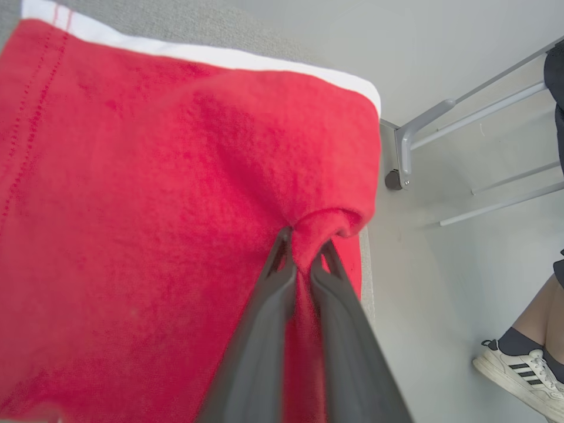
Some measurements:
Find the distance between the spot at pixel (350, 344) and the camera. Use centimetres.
The depth is 6.2 centimetres.

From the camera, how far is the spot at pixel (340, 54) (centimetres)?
It's about 65.7 centimetres away.

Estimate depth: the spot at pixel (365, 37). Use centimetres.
Roughly 61.1 centimetres.

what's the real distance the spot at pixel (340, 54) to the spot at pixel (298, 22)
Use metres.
My estimate is 0.134 metres.

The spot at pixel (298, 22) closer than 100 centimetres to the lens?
Yep.

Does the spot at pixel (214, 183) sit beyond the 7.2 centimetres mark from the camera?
Yep.

